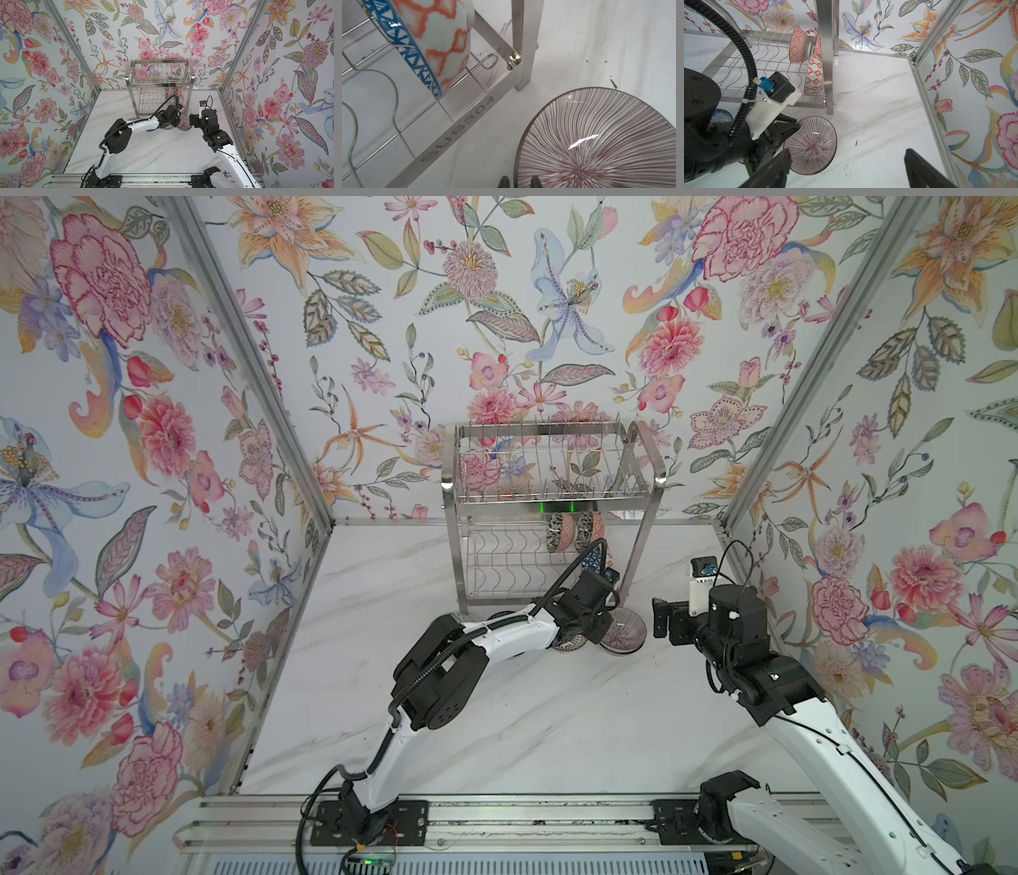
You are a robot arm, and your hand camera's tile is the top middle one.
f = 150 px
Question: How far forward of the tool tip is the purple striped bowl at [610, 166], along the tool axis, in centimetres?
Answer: In the pointing direction, the distance still to close between the jaws and the purple striped bowl at [610, 166] is 2.9 centimetres.

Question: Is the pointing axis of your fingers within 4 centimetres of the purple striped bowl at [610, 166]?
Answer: No.

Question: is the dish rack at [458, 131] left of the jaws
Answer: Yes.

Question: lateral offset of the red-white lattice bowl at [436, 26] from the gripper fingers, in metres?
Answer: I need to move sideways to line up with the red-white lattice bowl at [436, 26], and the move is 0.044 metres to the left.

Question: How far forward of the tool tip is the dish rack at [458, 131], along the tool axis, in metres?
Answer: The gripper's remaining advance to be level with the dish rack at [458, 131] is 0.034 metres.

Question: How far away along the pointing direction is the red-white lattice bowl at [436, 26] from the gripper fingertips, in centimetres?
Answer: Along the gripper's pointing direction, the red-white lattice bowl at [436, 26] lies ahead of the fingertips by 2.8 centimetres.

